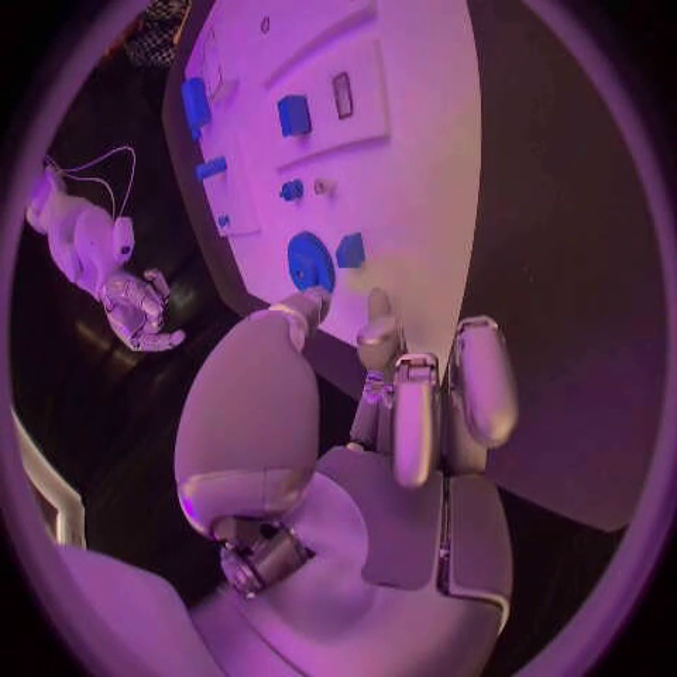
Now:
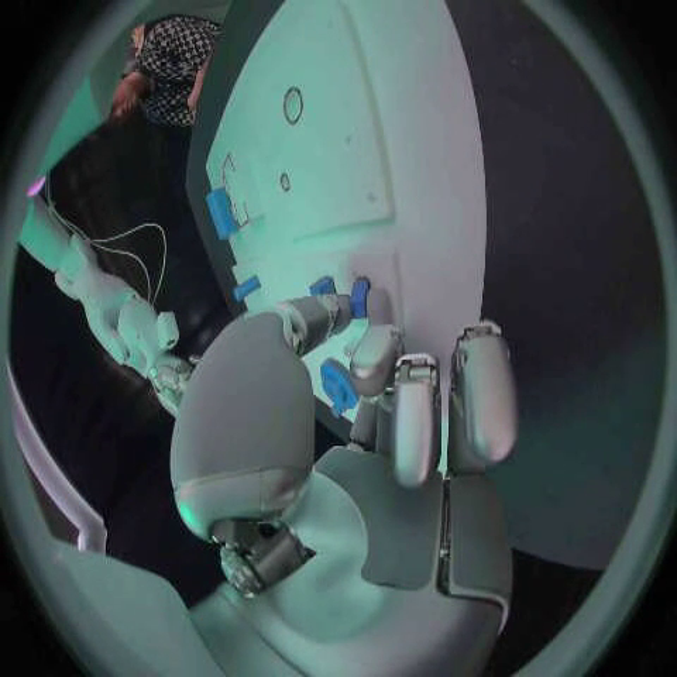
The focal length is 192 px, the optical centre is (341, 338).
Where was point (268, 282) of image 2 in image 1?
[236, 160]
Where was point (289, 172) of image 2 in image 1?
[272, 16]
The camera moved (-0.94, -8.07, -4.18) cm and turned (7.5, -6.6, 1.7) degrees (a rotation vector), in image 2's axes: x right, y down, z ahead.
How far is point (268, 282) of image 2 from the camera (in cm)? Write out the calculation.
Match in image 1: (236, 160)
Lens distortion: too large to triangulate
Estimated depth ≈ 24.4 cm
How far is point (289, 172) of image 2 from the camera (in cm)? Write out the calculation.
Match in image 1: (272, 16)
Lens distortion: too large to triangulate
Estimated depth ≈ 12.7 cm
